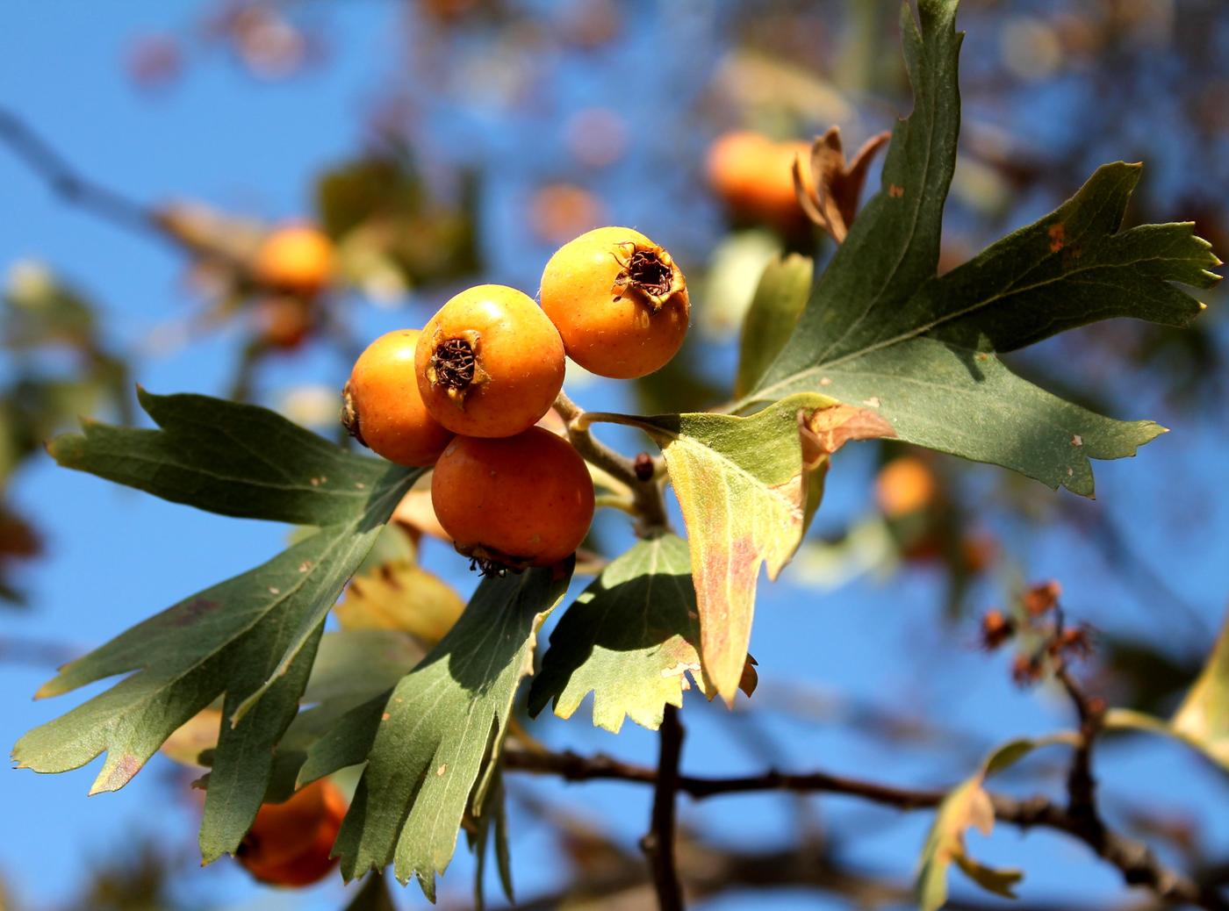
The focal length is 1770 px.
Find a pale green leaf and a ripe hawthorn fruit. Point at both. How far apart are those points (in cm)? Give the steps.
Pale green leaf: at (442, 733), depth ≈ 15.5 cm
Ripe hawthorn fruit: at (513, 498), depth ≈ 15.2 cm
Offset across the image ≈ 2.2 cm
Depth offset = 15.5 - 15.2 = 0.3 cm
Total distance = sqrt(offset across the image^2 + depth offset^2) = sqrt(2.2^2 + 0.3^2) = 2.2 cm
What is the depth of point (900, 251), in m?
0.169
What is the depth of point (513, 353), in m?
0.148
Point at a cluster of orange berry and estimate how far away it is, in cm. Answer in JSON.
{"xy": [512, 390], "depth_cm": 14.8}
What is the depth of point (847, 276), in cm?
17.1
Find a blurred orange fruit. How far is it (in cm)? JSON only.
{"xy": [294, 837], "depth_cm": 19.8}
